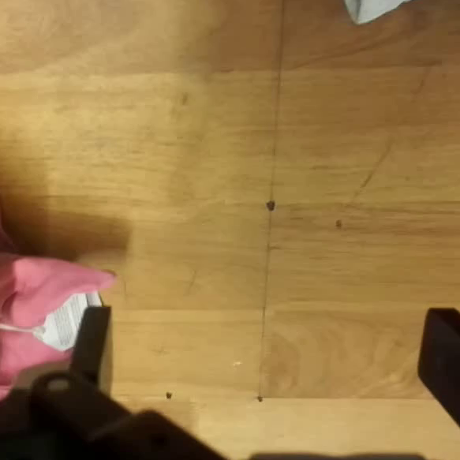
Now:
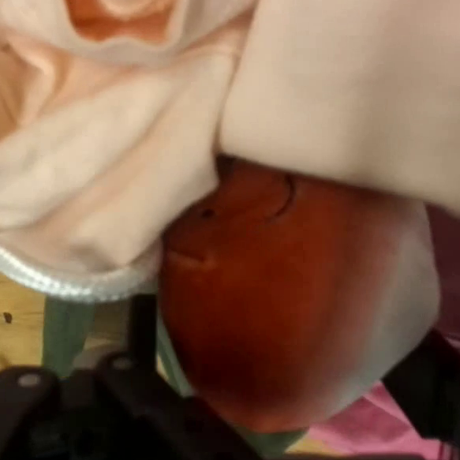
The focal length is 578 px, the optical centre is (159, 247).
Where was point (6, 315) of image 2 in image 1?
out of view
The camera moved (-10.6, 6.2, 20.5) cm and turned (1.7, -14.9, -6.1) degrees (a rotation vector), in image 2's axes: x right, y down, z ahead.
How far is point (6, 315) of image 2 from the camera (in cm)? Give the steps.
Same point in image 1: out of view, so can't triangulate
Estimated depth ≈ 28.7 cm
